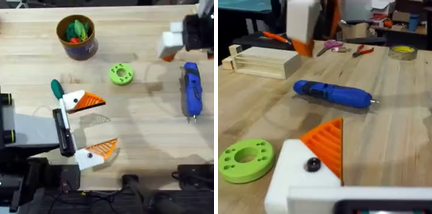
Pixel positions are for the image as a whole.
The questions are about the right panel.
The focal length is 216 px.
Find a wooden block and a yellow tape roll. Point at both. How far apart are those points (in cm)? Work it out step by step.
Wooden block: at (264, 61), depth ≈ 66.1 cm
Yellow tape roll: at (403, 52), depth ≈ 79.4 cm
Difference in the image plane ≈ 46.8 cm
Depth difference = 79.4 - 66.1 = 13.3 cm
Total distance = √(difference in the image plane² + depth difference²) = √(46.8² + 13.3²) = 48.7 cm
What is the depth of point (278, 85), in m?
0.621
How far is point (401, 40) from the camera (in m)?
1.998
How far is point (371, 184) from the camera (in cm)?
33.7
